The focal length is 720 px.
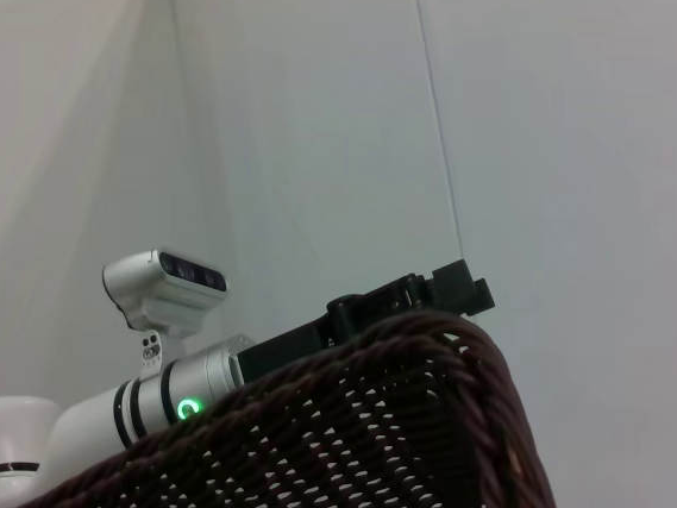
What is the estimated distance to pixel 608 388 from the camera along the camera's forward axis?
61.4 cm

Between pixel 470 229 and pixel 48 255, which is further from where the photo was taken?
pixel 48 255

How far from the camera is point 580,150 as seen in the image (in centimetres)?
64.1

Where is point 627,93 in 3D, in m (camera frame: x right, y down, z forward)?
(0.248, -0.138, 0.616)

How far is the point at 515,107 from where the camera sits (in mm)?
692

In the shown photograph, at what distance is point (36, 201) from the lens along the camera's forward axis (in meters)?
1.024

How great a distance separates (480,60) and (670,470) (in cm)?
41.7

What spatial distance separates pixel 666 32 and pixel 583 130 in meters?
0.101

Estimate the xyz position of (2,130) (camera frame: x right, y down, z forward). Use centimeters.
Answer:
(-47.0, -17.4, 103.3)

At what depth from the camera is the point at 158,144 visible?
1.125 meters

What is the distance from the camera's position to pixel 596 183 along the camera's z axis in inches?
24.71

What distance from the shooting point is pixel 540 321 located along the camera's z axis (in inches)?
26.07

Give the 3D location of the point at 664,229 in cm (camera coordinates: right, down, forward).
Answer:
(26.5, -2.0, 58.4)

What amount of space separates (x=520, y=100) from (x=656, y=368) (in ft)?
0.903

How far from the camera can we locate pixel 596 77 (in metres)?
0.636

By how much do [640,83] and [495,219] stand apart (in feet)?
0.581

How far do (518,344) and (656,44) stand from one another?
28.9 centimetres

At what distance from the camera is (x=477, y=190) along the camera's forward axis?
28.35 inches

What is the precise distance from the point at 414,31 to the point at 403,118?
9.5 centimetres

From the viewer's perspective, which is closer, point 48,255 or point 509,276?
point 509,276

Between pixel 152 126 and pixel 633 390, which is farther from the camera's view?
pixel 152 126
